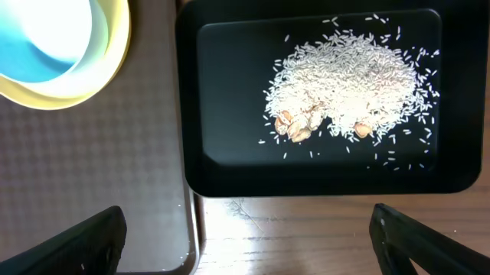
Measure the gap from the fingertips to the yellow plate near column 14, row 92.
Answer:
31.6 centimeters from the fingertips.
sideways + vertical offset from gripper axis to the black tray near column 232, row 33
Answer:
Shift 1.2 centimeters to the left and 6.2 centimeters up.
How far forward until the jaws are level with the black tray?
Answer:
21.0 centimeters or so.
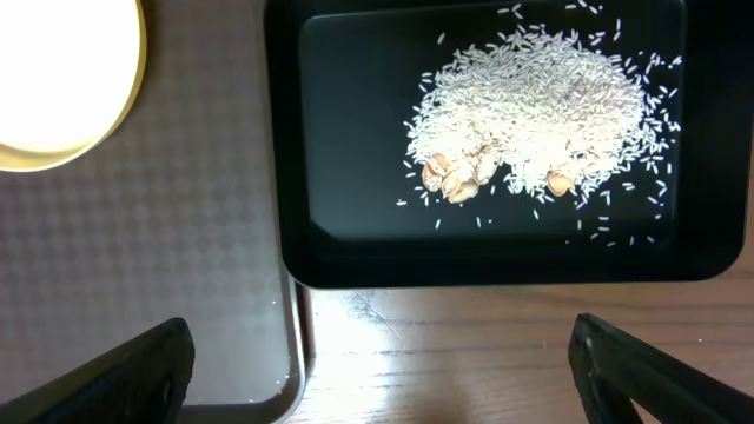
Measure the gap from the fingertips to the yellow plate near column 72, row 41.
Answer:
31.2 centimeters from the fingertips.
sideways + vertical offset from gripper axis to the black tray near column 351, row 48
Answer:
Shift 1.6 centimeters to the left and 6.4 centimeters up.
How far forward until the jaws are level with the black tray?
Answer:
20.5 centimeters or so.
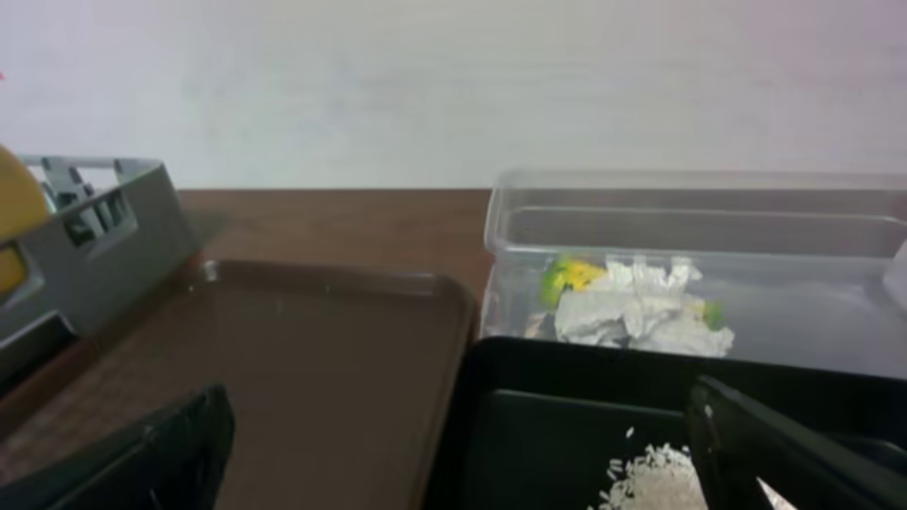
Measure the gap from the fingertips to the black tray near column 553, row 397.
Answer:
23.3 centimeters from the fingertips.
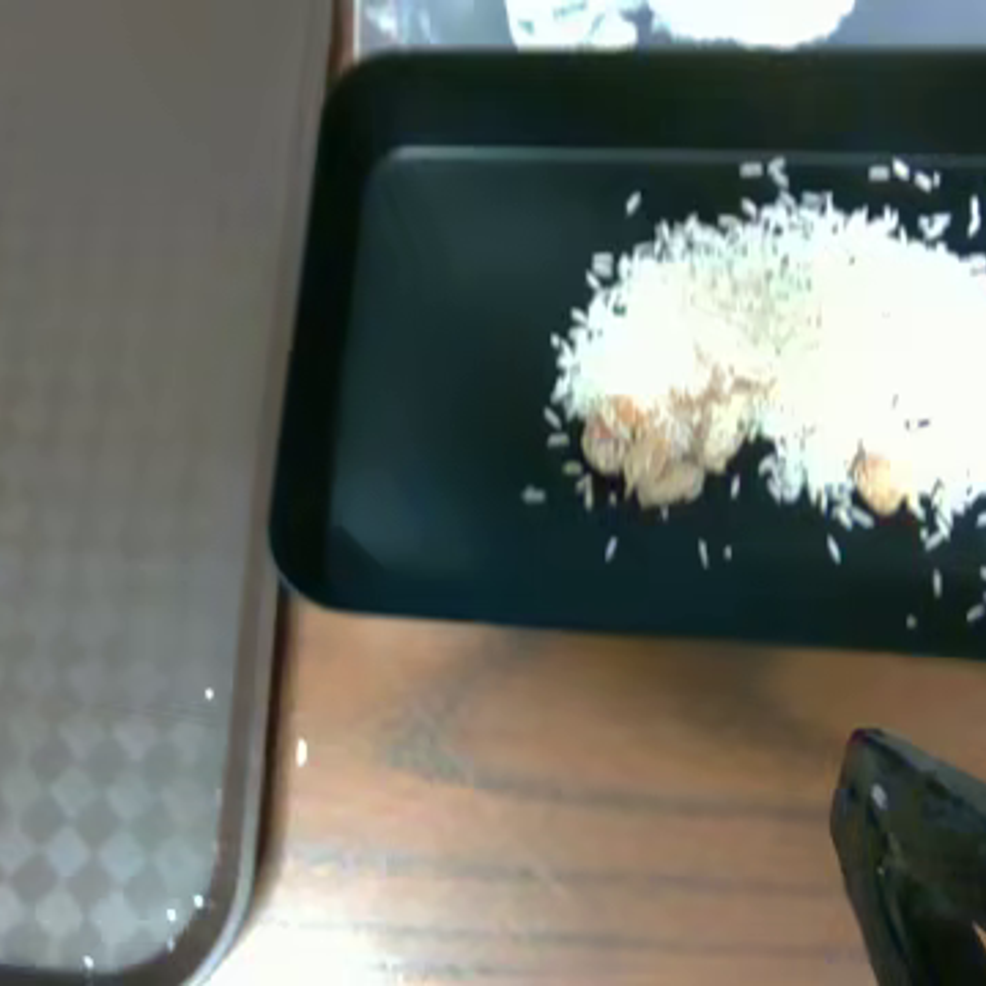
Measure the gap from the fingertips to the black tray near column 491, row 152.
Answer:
27.6 centimeters from the fingertips.
